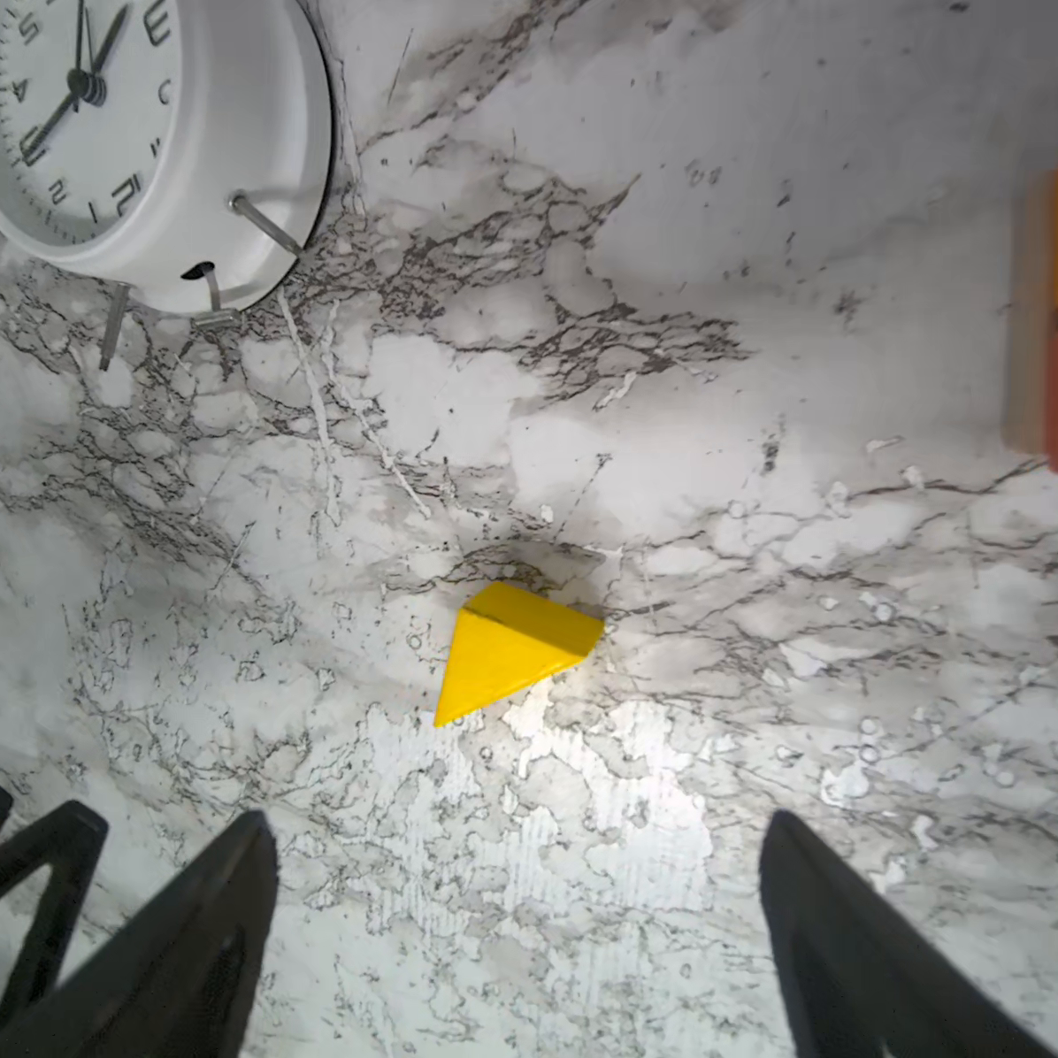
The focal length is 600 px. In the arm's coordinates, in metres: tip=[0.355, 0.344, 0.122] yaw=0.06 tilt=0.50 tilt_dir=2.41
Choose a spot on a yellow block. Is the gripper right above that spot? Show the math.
Yellow block: pixel (519, 639)
Going straight down, the gripper lands at: (633, 638)
Gap right in the image ≈ -0.029 m
Gap up in the image ≈ 0.006 m
Image right, in the arm's axes = (cos(yaw), sin(yaw)) = (cos(0.06), sin(0.06)) = (0.998, 0.060)
Image up, in the arm's axes = (-sin(yaw), cos(yaw)) = (-0.060, 0.998)
Move = gap right × image right + gap up × image up = -0.029 × (0.998, 0.060) + 0.006 × (-0.060, 0.998) = (-0.029, 0.004) m
Target = tip + move = (0.355, 0.344) + (-0.029, 0.004) = (0.326, 0.348) m
Distance to move = √((-0.029)² + 0.004²) = 0.029 m
Lined up (within 0.02 m)? 0.029 ≥ 0.02, so no
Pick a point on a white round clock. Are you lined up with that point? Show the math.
White round clock: pixel (141, 123)
Going straight down, the gripper lands at: (633, 638)
Gap right in the image ≈ -0.140 m
Gap up in the image ≈ 0.149 m
Image right, in the arm's axes = (cos(yaw), sin(yaw)) = (cos(0.06), sin(0.06)) = (0.998, 0.060)
Image up, in the arm's axes = (-sin(yaw), cos(yaw)) = (-0.060, 0.998)
Move = gap right × image right + gap up × image up = -0.140 × (0.998, 0.060) + 0.149 × (-0.060, 0.998) = (-0.149, 0.140) m
Target = tip + move = (0.355, 0.344) + (-0.149, 0.140) = (0.206, 0.484) m
Distance to move = √((-0.149)² + 0.140²) = 0.204 m
Lined up (within 0.02 m)? 0.204 ≥ 0.02, so no
